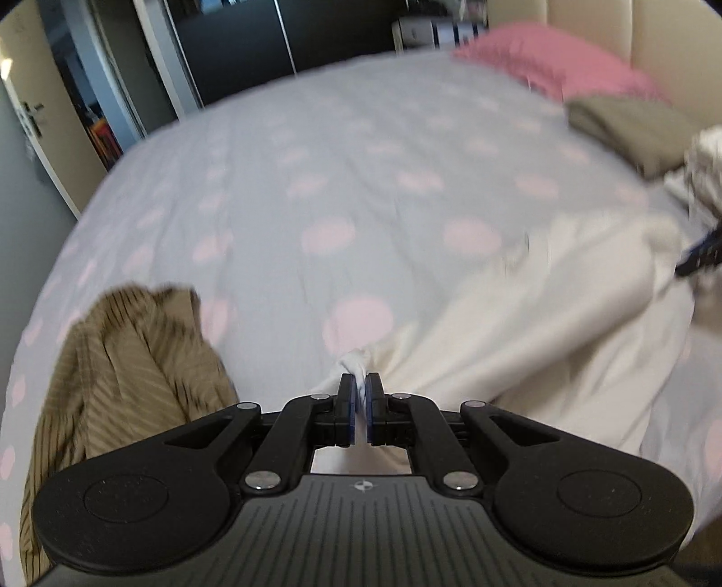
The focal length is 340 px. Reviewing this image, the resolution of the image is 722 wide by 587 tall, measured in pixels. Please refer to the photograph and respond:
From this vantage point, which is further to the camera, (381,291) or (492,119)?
(492,119)

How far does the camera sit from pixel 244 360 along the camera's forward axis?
0.33 metres

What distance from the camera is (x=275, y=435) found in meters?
0.08

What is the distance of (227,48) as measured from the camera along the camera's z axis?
5.315 feet

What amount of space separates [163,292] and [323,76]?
3.864ft

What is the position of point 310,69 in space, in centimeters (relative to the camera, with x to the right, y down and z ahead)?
(-36.8, -161.1, 189.7)

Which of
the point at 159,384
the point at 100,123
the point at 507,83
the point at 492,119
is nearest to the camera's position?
the point at 159,384

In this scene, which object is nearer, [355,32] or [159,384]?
[159,384]

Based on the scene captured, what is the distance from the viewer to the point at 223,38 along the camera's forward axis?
1.56m

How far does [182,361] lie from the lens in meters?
0.30

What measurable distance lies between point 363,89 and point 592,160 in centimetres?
70.7

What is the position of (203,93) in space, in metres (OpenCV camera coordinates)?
(-1.099, -1.451, 1.799)

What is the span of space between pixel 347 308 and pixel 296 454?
0.917ft

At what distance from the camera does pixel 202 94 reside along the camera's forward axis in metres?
1.80

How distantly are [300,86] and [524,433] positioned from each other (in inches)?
52.58

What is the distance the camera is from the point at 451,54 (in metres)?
1.13

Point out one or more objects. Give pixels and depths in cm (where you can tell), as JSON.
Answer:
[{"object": "pink pillow", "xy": [555, 62], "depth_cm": 71.7}, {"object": "brown striped garment", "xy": [118, 379]}, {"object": "cream-white garment", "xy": [541, 325]}]

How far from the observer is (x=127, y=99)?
223.4 cm
